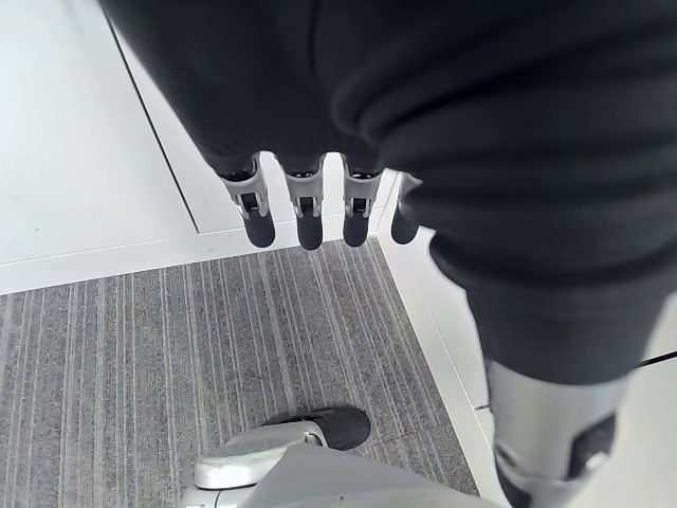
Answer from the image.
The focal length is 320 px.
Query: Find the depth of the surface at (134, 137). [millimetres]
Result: 382
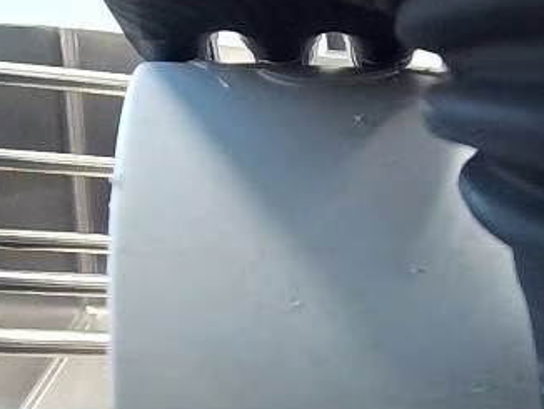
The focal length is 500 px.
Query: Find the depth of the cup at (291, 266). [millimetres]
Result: 80
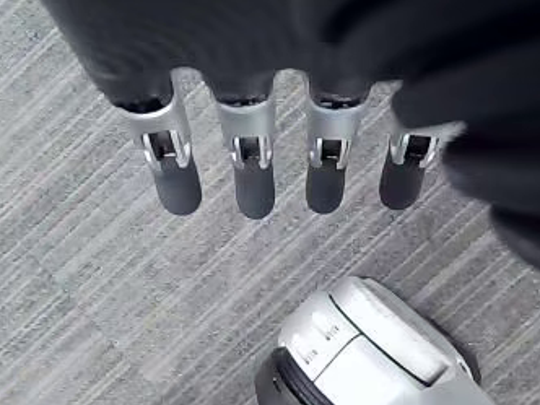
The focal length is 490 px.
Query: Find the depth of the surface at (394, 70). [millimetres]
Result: 66
